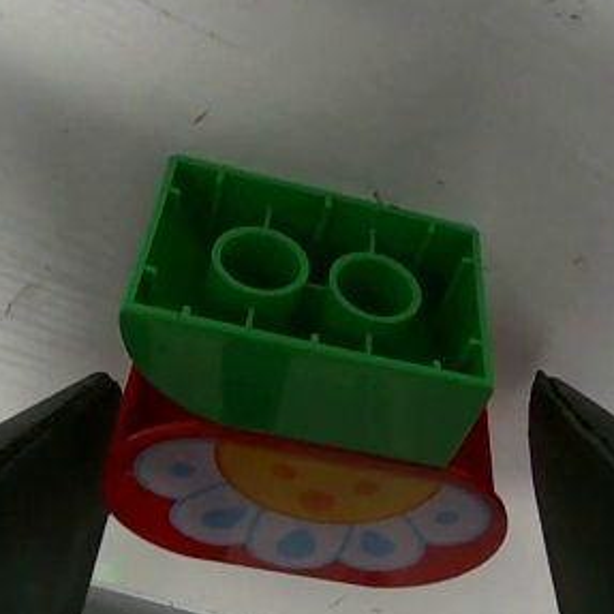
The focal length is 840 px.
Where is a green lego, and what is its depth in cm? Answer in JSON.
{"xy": [300, 313], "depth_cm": 11.0}
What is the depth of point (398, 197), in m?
0.126
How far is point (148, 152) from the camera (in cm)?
12.1
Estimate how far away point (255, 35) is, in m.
0.108
